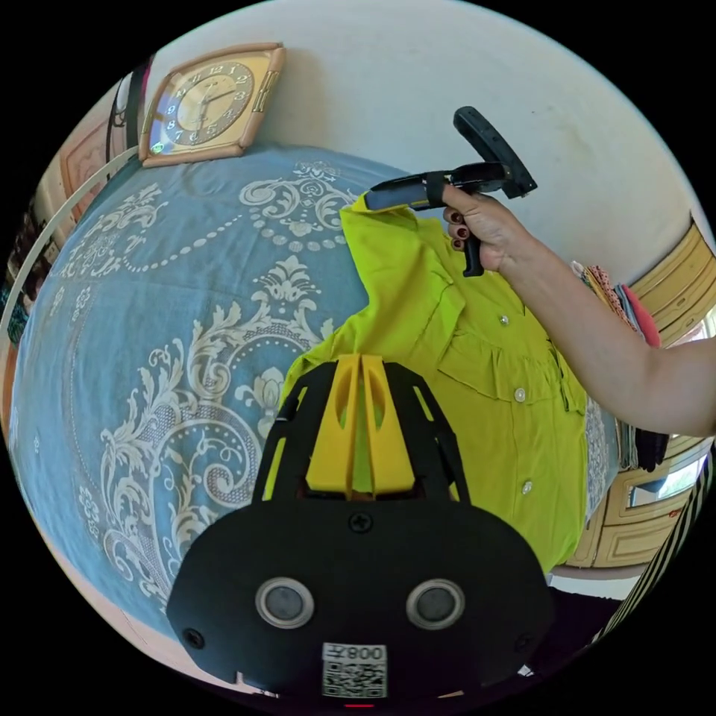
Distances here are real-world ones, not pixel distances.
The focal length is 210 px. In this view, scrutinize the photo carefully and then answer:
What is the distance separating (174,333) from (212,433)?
0.124 metres

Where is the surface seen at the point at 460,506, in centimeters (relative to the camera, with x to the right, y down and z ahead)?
(2.9, 4.2, 4.9)

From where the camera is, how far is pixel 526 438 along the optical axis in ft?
0.891

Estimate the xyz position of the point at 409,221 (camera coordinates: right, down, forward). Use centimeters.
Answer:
(8.9, -26.1, 32.6)

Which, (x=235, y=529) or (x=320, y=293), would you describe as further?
(x=320, y=293)

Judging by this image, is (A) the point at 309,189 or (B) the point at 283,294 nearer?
(B) the point at 283,294

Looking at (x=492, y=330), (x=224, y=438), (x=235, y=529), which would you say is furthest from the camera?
(x=492, y=330)

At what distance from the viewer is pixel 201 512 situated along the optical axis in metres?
0.129

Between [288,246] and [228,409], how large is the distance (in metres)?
0.234

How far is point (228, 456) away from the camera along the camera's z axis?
6.34 inches

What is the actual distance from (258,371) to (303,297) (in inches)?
4.16

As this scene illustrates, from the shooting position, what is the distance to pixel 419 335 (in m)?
0.259

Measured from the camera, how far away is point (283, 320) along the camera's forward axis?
0.227m

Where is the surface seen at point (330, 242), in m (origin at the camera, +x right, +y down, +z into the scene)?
(-0.048, -0.188, 0.291)

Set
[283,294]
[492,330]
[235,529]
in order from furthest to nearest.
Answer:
1. [492,330]
2. [283,294]
3. [235,529]

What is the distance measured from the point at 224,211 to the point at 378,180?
0.394m

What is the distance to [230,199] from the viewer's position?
0.268m

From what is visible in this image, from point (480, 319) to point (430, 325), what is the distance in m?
0.133

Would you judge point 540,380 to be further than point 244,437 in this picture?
Yes

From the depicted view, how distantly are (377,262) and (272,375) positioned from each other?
0.649ft

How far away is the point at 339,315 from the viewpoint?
0.826ft

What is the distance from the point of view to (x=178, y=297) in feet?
0.624

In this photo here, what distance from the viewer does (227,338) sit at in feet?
0.647
